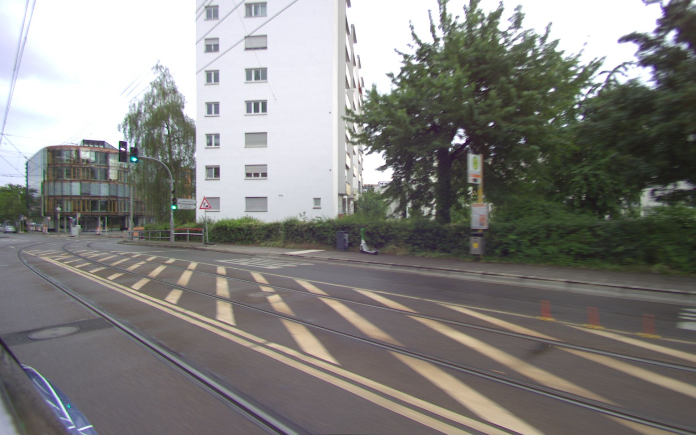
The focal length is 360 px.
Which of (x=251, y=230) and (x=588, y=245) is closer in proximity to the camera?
(x=588, y=245)

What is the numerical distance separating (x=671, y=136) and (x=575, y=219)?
10.7 ft

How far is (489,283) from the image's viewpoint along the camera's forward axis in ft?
30.9

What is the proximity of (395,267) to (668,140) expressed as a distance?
7.62m

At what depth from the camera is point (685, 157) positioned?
27.8 ft

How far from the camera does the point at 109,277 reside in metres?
10.3

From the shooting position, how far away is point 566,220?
11.4 m

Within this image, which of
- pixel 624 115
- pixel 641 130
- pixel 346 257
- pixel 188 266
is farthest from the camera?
pixel 346 257

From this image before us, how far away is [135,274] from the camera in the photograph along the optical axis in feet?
36.4

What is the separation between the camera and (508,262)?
1162cm

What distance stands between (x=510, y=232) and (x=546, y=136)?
3.61 metres

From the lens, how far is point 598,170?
19206mm

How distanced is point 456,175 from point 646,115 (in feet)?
29.7

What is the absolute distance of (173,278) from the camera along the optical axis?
10206 mm

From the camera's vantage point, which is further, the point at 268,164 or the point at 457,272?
the point at 268,164

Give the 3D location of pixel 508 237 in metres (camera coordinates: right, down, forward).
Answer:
(5.55, 0.68, 12.14)

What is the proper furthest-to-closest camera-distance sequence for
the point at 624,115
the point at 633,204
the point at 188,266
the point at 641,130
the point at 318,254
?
the point at 633,204
the point at 318,254
the point at 188,266
the point at 641,130
the point at 624,115

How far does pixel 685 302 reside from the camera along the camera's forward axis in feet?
22.6

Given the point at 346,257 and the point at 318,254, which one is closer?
the point at 346,257

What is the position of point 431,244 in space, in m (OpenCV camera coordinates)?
(3.39, 1.03, 13.83)

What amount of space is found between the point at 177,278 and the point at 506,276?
8845 millimetres

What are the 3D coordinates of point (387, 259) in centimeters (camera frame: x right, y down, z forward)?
(169, 157, 1359)

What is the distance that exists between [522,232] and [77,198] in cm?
8517
